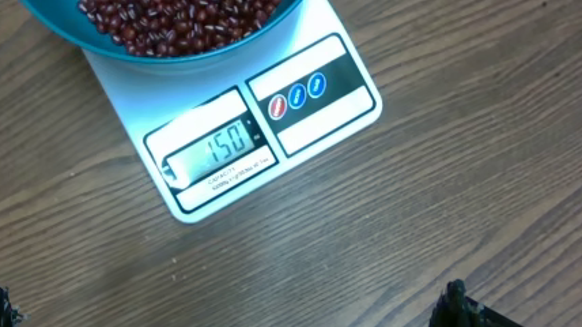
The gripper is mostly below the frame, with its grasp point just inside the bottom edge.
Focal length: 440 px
Are my fingertips within 10 cm of the white scale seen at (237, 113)?
Answer: No.
What's the approach-axis offset to the display from the fingertips? Measure in centimetres.
Answer: 18.1 cm.
